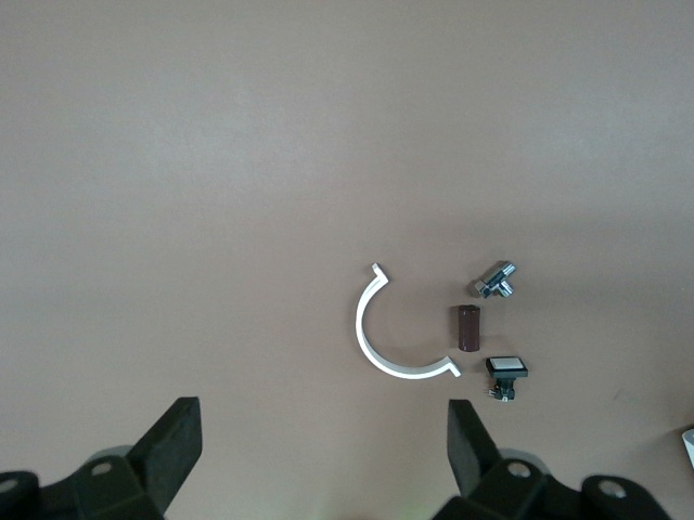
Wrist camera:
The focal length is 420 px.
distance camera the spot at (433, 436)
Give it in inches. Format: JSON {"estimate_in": 25.4}
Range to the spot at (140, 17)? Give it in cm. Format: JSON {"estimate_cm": 54.1}
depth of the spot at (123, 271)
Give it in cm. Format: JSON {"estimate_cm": 60.9}
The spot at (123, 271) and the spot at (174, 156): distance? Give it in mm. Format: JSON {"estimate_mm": 185}
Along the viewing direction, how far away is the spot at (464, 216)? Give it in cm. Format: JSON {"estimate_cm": 57.6}
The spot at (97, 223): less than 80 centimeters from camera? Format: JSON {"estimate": true}
